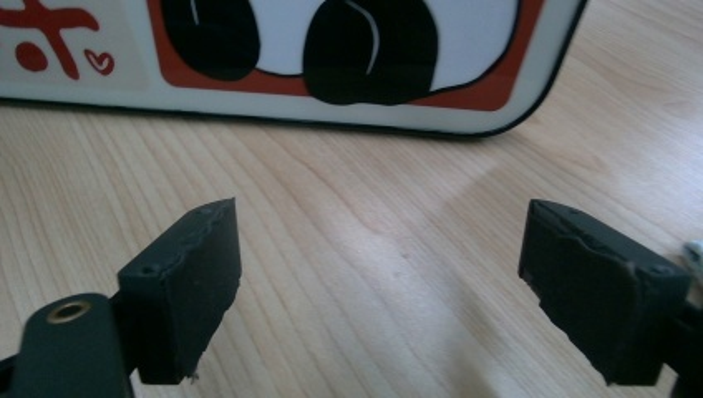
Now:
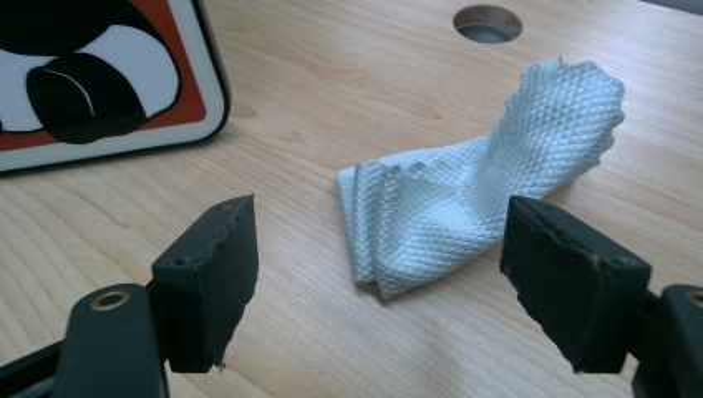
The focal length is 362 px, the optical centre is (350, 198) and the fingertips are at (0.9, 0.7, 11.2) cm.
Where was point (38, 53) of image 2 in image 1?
out of view
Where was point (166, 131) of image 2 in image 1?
[443, 114]
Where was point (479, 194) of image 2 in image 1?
out of view
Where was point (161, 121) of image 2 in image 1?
[444, 100]
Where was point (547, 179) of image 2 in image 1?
out of view
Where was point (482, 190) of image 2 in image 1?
out of view
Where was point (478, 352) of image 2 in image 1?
out of view
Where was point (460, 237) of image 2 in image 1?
out of view
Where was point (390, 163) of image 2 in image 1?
out of view
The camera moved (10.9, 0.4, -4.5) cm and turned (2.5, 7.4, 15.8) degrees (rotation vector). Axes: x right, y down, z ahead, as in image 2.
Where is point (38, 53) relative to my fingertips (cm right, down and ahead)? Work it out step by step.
Match in image 1: out of view, so can't triangulate
Depth ≈ 16.5 cm
Right of the camera = (x - centre x) * depth / focal length = (38 - 350) * 16.5 / 362 = -14.2 cm
Down from the camera = (y - centre y) * depth / focal length = (53 - 198) * 16.5 / 362 = -6.6 cm
From the fingertips = (right, down, depth) - fingertips = (-14.2, -6.6, 16.5) - (0.9, 0.7, 11.2) = (-15.1, -7.3, 5.3) cm
Between the fingers? no
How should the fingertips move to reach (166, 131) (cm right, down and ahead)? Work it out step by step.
Match in image 1: (443, 114)
Lens distortion: small
Without the rotation = (443, 114) rotated by (-2.5, -7.4, -15.8) degrees = (371, 117)
Shift in x = 371 - 166 = 205 px
Pixels from centre = 371 - 350 = 21 px
Depth = (focal length * move right - pixels from centre * move ahead) / shift = (362 * 10.9 - 21 * (-4.5)) / 205 = (3945.8 - (-94.5)) / 205 = 4040.3 / 205 = 19.7 cm
Right of the camera = (x - centre x) * depth / focal length = (166 - 350) * 19.7 / 362 = -10.0 cm
Down from the camera = (y - centre y) * depth / focal length = (131 - 198) * 19.7 / 362 = -3.6 cm
From the fingertips = (right, down, depth) - fingertips = (-10.0, -3.6, 19.7) - (0.9, 0.7, 11.2) = (-10.9, -4.3, 8.5) cm
Between the fingers? no
